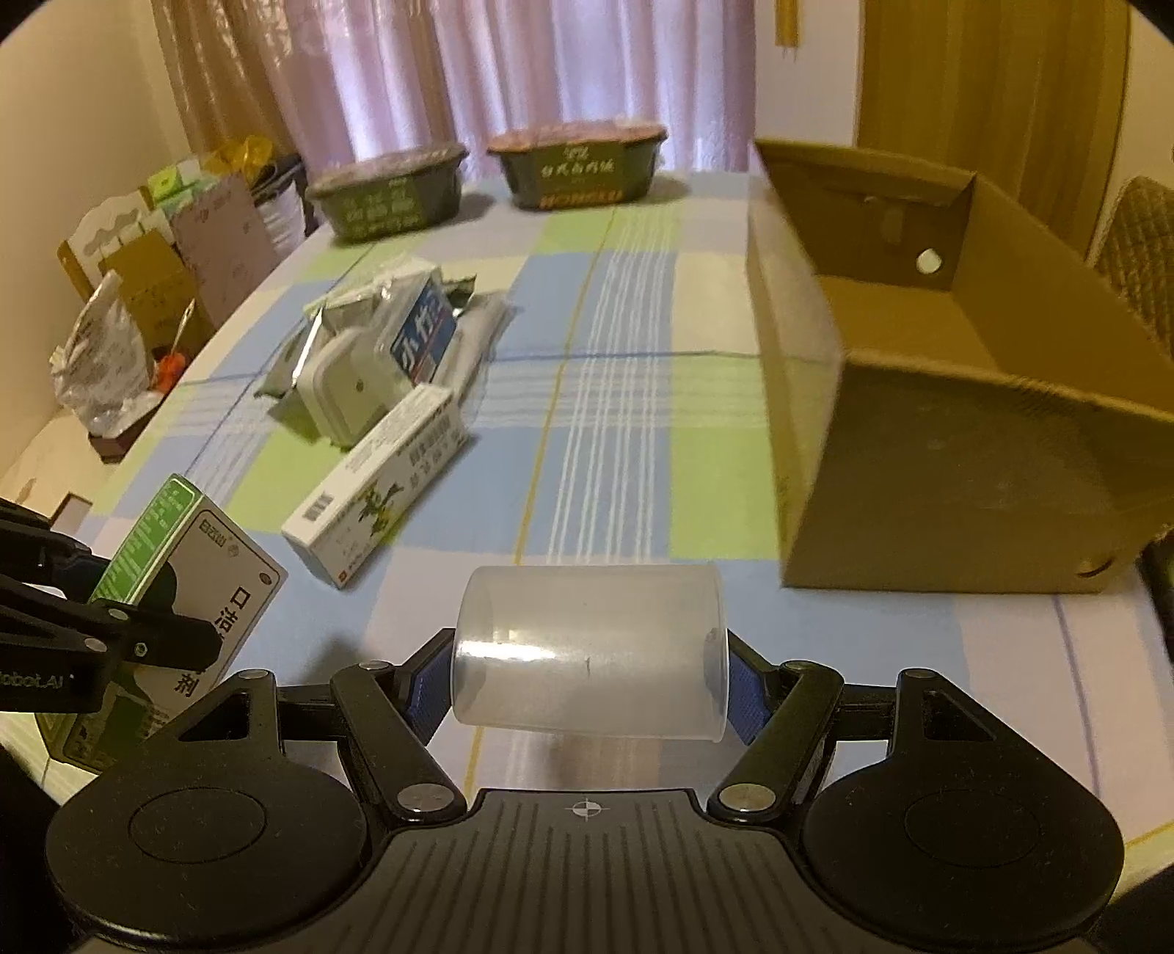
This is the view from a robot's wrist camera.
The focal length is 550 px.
[INFO] the white container at (585,650) major axis length: 6.3 centimeters
[INFO] range to the cardboard box at (972,422): 15.6 centimeters
